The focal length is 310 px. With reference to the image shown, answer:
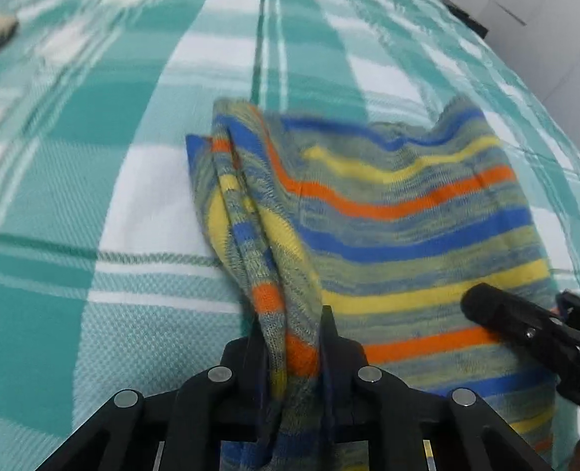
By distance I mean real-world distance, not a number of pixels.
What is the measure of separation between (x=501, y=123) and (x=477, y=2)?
1.724 metres

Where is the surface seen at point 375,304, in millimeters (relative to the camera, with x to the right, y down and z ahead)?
(41, 33, 141)

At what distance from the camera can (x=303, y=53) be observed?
0.278m

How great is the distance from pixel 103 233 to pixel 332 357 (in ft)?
0.418

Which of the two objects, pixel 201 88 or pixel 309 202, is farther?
pixel 201 88

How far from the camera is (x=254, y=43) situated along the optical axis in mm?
271

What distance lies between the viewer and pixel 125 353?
0.116 m

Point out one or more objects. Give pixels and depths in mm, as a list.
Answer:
- teal-and-white checked bedspread (44, 153): 150 mm

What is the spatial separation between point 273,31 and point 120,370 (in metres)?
0.351

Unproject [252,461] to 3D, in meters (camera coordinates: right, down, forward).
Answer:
(-0.014, 0.083, 0.090)

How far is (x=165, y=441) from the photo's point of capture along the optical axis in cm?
5.1

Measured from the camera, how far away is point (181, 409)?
61 millimetres

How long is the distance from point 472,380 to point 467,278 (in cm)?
5.6

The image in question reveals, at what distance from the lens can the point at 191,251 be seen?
0.149 meters

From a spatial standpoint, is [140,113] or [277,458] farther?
[140,113]

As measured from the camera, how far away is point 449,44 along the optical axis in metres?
0.497

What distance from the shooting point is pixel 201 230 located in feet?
0.513

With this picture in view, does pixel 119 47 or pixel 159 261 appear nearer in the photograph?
pixel 159 261
